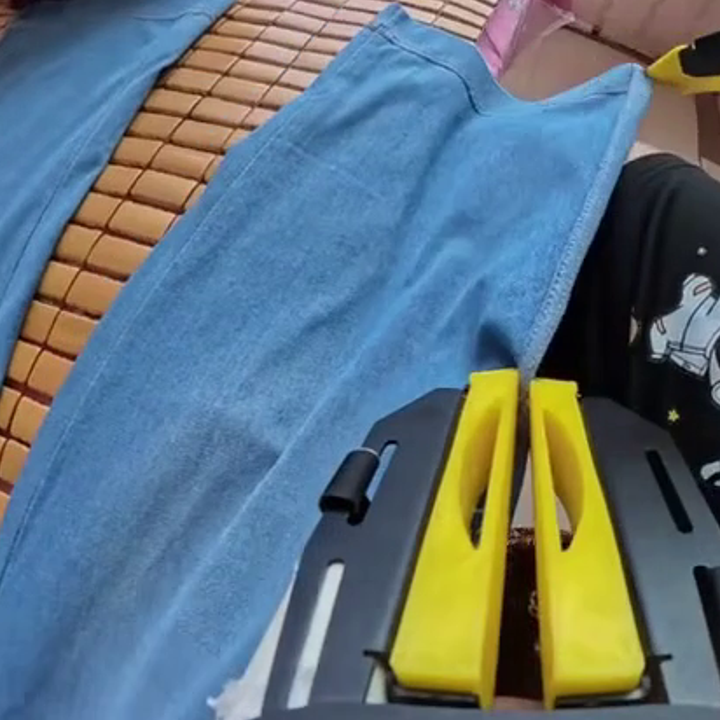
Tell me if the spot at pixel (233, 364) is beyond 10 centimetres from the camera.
yes
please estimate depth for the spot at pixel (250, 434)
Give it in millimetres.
239 millimetres
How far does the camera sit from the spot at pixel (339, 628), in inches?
3 inches
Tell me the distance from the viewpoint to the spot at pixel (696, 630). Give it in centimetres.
5 centimetres
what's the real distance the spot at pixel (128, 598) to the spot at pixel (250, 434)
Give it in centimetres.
10 centimetres
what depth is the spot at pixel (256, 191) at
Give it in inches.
12 inches
